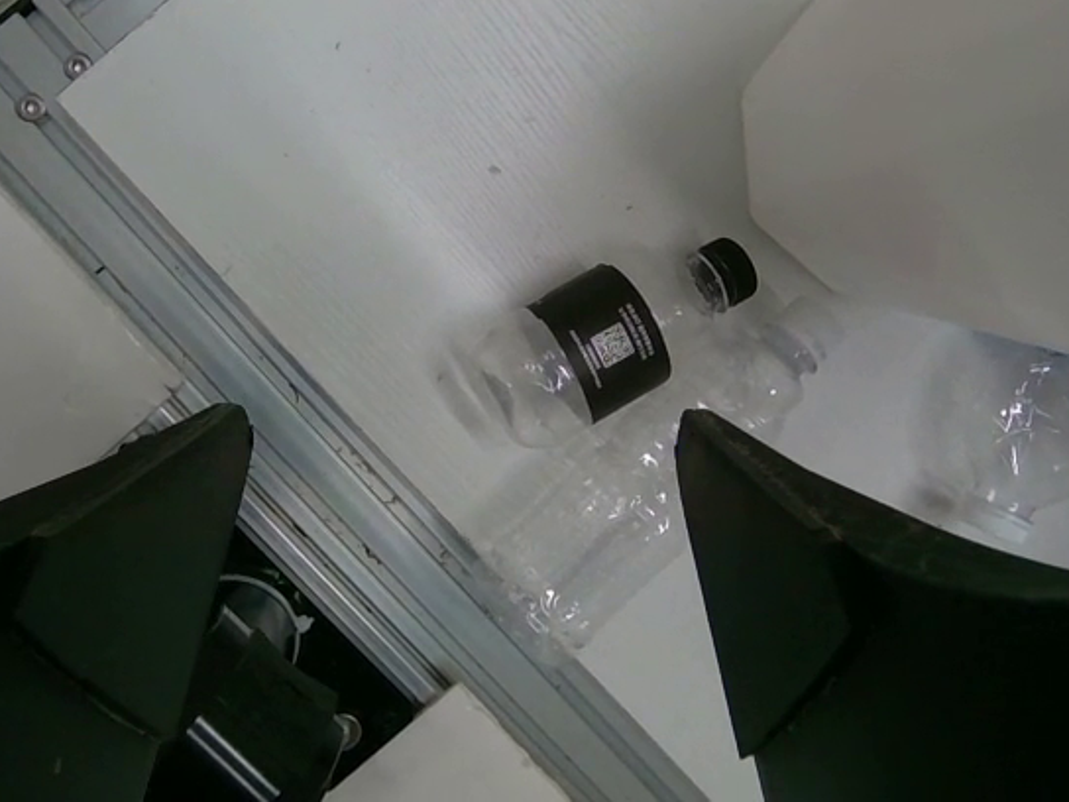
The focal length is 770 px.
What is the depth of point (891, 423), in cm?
41.5
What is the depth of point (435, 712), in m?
0.40
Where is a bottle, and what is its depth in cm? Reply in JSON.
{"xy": [564, 360], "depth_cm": 32.9}
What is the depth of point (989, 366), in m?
0.42
